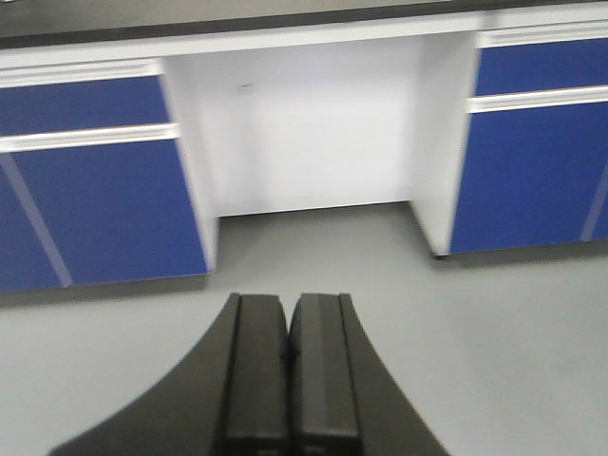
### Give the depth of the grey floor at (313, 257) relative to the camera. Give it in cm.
142.6

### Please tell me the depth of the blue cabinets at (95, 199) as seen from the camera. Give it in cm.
105.9

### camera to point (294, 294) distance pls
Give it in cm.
132.0

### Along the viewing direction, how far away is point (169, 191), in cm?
107.5

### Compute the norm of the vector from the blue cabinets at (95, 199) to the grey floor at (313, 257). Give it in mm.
649

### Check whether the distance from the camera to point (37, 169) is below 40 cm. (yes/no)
no

